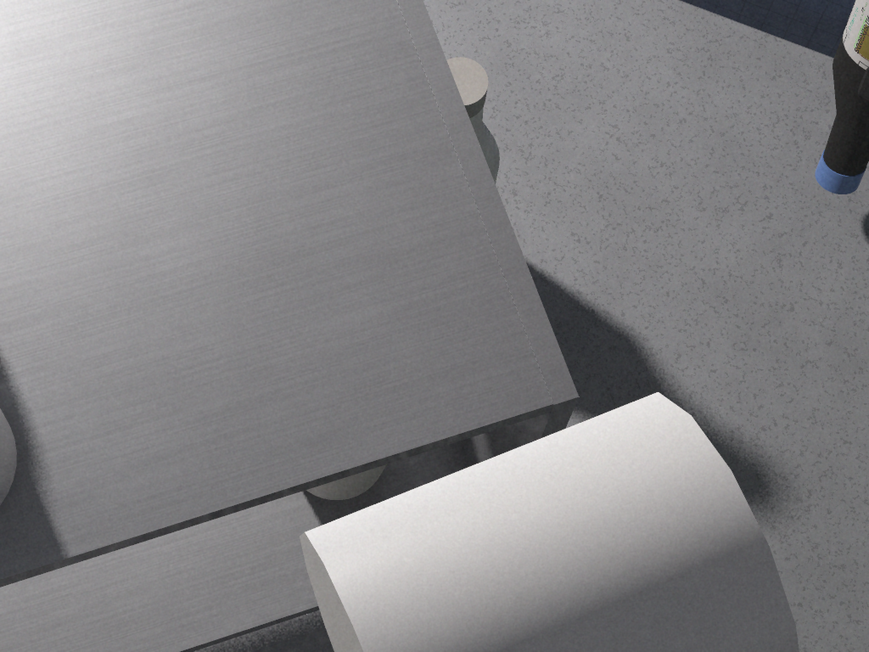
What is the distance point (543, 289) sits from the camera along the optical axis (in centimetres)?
117.2

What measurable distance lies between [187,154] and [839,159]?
575 mm

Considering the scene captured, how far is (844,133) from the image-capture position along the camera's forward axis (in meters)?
1.120

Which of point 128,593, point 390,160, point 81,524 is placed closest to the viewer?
point 81,524

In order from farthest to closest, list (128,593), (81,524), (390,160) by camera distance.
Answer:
1. (128,593)
2. (390,160)
3. (81,524)

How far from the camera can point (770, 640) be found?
1.385 feet

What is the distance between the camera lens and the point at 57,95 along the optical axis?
694mm

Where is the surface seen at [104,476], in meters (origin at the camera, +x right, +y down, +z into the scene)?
(-0.120, 0.055, 0.640)

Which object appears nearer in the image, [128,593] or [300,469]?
[300,469]

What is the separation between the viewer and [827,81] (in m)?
1.241

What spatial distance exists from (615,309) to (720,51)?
215 mm

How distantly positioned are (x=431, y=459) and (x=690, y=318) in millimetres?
343

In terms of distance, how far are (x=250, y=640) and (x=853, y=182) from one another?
0.486 m

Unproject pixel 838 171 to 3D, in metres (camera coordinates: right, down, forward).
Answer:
(0.263, -0.101, 1.143)

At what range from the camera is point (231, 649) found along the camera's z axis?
106.5 cm

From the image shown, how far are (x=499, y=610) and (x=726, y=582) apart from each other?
0.055 metres

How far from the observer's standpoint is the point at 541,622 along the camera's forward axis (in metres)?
0.411

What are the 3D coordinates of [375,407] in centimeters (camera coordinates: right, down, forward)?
(-2.2, 3.1, 65.5)

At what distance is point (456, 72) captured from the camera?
0.964 m

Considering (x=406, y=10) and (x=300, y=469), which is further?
(x=406, y=10)

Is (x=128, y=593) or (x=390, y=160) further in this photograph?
(x=128, y=593)

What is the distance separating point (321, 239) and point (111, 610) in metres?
0.264

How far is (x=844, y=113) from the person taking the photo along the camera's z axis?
3.618 feet
